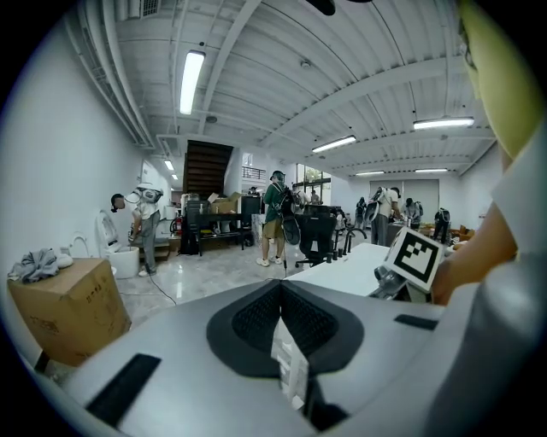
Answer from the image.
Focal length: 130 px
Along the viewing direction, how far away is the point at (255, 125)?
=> 216.0 centimeters
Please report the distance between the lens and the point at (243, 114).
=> 211.5 centimeters
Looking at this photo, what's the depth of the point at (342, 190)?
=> 478.5 centimeters
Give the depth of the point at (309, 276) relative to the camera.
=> 79.7 centimeters
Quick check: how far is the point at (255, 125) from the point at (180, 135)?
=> 168.7 centimeters
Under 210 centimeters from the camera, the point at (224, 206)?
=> no
